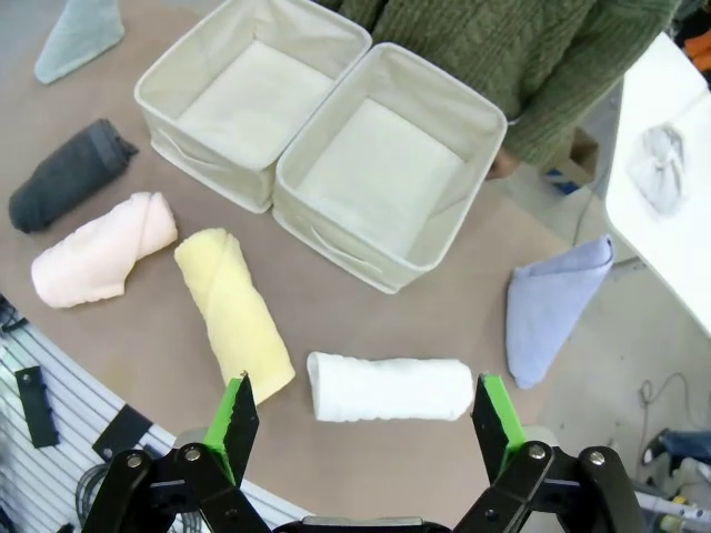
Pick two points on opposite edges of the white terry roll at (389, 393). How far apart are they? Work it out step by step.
Actual size ≈ 7.6 cm
Opposite edges: (389, 360), (389, 419)
Size in pixels = 419 - 360 = 59 px
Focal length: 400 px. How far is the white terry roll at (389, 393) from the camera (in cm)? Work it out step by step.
Depth = focal length × actual size / size in pixels = 400 × 7.6 / 59 = 51.5 cm
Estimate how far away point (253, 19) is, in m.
0.550
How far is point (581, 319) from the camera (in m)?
1.742
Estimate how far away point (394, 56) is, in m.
0.515
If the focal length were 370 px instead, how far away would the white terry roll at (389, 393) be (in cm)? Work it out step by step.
Depth = focal length × actual size / size in pixels = 370 × 7.6 / 59 = 47.7 cm
